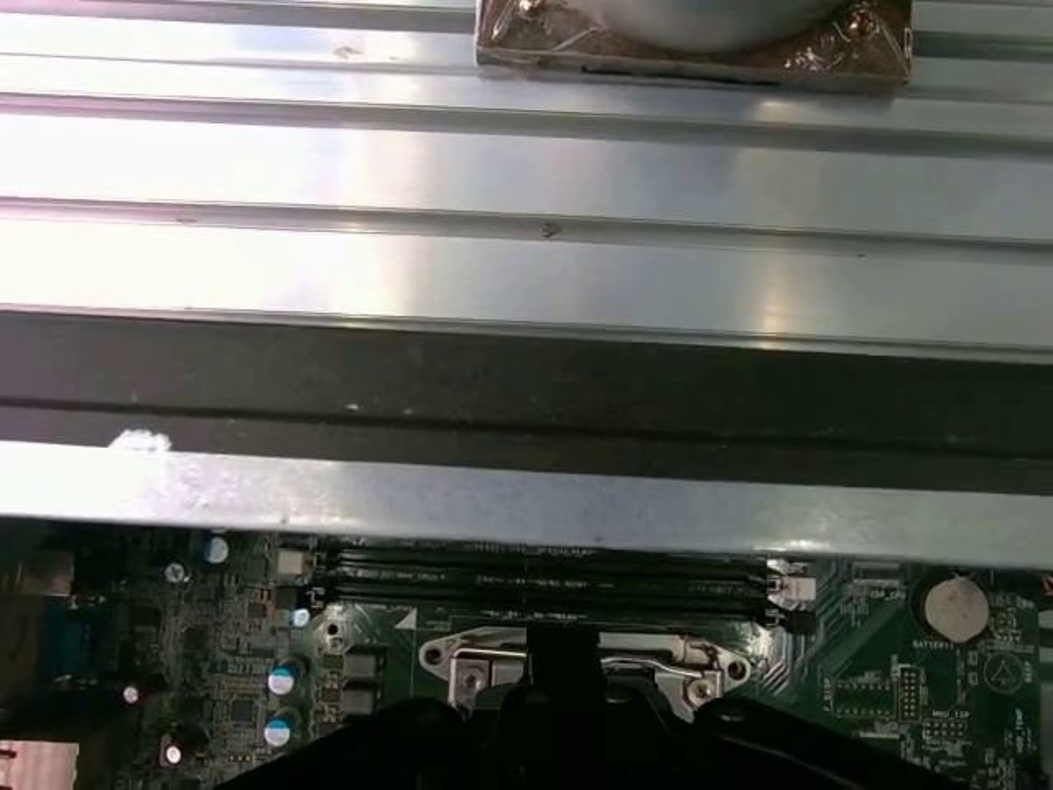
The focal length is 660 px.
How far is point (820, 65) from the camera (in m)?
0.235
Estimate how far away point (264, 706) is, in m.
0.200
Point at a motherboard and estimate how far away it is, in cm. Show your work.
Position in the image: (242, 645)
Edges: (33, 657), (1037, 657)
Size in pixels = 1037 − 33 = 1004 px
Physical size ≈ 30.5 cm
Depth = focal length × physical size / size in pixels = 660 × 30.5 / 1004 = 20.0 cm
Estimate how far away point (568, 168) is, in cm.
24.2
